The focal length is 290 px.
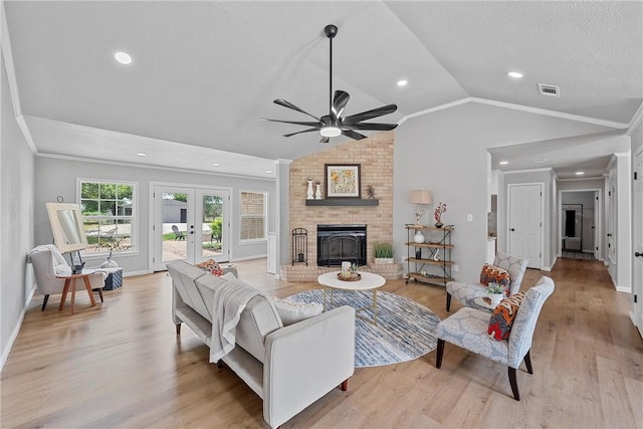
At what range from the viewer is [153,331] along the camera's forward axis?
10.6 ft

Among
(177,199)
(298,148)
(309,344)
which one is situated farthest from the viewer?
(177,199)

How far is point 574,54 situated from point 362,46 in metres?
1.82

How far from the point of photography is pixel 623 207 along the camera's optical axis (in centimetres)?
476

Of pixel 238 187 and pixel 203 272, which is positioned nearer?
pixel 203 272

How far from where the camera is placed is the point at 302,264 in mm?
5824

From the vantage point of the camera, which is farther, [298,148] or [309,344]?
[298,148]

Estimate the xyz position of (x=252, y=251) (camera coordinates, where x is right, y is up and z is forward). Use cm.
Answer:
(-195, -106, 815)

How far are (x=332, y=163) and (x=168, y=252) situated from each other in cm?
427

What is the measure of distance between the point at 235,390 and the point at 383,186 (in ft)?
15.0

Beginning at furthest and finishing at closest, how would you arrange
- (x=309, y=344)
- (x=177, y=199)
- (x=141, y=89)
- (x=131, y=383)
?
(x=177, y=199) → (x=141, y=89) → (x=131, y=383) → (x=309, y=344)

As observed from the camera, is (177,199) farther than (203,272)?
Yes

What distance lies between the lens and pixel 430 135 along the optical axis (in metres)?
5.29

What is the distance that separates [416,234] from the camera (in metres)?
5.32

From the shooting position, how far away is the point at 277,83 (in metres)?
3.51

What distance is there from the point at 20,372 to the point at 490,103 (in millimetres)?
6368

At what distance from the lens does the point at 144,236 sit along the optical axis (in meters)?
6.17

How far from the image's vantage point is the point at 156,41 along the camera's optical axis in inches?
101

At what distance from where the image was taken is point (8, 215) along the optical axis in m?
2.71

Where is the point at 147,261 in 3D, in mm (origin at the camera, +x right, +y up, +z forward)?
(-3764, -1020, 6199)

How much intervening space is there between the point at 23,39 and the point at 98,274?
119 inches

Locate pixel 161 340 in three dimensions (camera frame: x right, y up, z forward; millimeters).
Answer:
(-1670, -1309, 2992)

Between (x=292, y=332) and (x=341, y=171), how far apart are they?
4.49 meters
